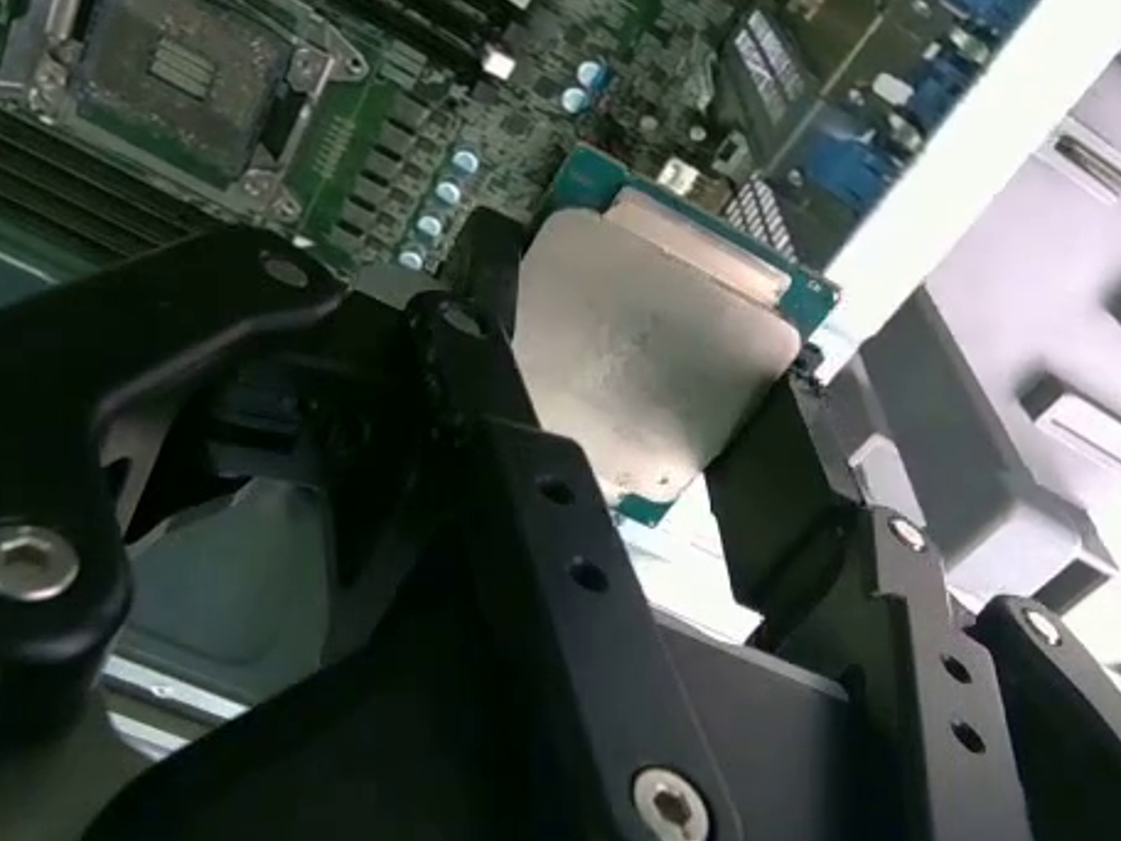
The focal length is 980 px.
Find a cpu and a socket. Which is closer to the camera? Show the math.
Cpu: at (645, 340), depth ≈ 14.0 cm
Socket: at (183, 43), depth ≈ 30.3 cm
Depths: 14.0 < 30.3
Answer: cpu
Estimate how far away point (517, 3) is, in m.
0.278
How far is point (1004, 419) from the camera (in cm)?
38.6
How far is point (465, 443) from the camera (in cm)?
8.9
